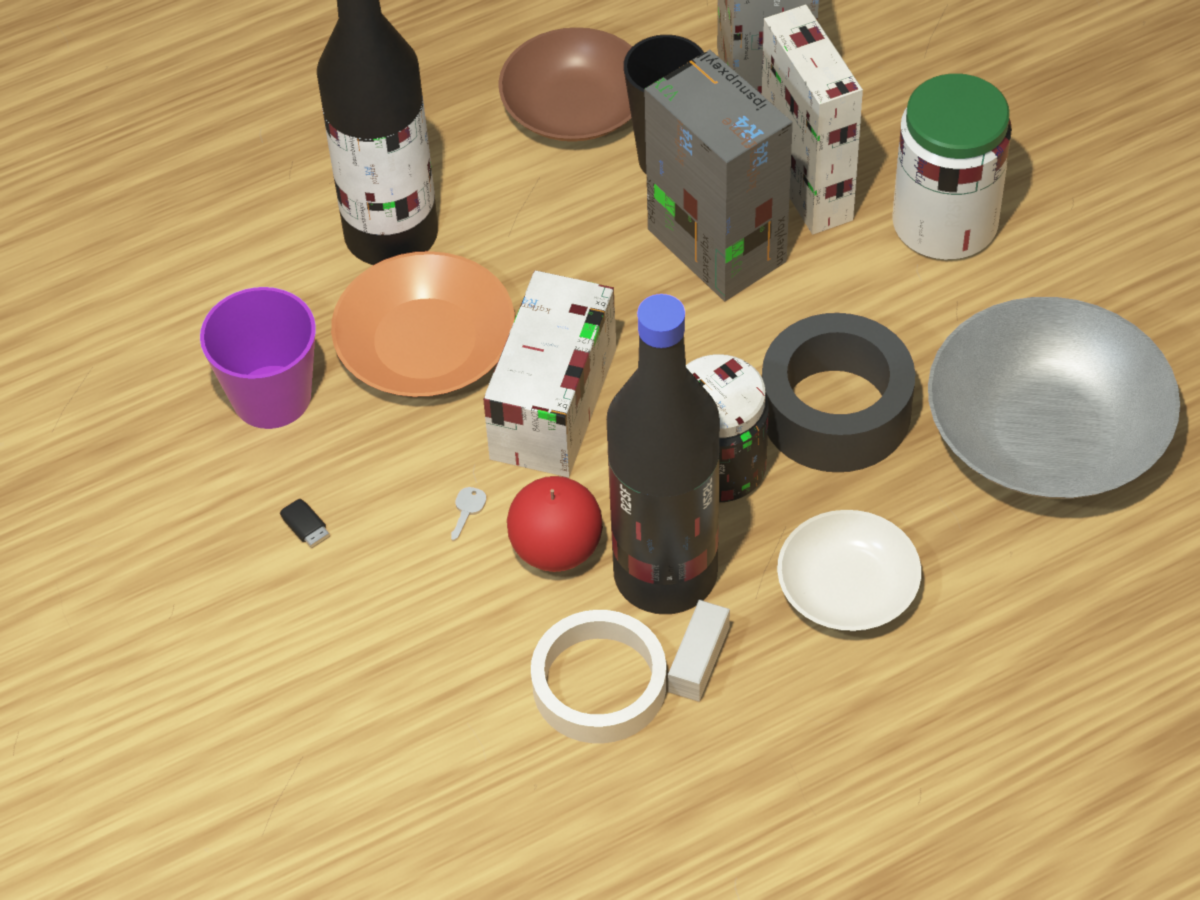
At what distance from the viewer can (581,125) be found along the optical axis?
2.187 m

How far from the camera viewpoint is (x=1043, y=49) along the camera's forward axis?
2.227 meters

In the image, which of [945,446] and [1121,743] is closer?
[1121,743]

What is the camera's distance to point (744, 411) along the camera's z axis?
6.234 feet

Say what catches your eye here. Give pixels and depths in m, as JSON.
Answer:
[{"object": "bowl", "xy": [1053, 397], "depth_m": 2.014}, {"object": "block", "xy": [699, 650], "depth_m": 1.868}]

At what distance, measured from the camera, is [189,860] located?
181.5cm

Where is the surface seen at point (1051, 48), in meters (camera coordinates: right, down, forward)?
(0.376, -0.335, 2.227)

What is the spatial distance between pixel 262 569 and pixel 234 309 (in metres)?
0.201

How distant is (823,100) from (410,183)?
12.62 inches

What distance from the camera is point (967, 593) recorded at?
1921 mm

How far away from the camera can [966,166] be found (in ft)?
6.577

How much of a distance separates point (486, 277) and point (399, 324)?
77mm

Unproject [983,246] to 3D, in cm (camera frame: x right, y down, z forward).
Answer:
(30.1, -15.9, 209.5)

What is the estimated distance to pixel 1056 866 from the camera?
5.885ft

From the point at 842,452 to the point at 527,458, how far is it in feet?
0.764

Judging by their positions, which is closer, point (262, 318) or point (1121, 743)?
point (1121, 743)

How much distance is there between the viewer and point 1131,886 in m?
1.784

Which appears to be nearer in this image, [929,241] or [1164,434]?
[1164,434]
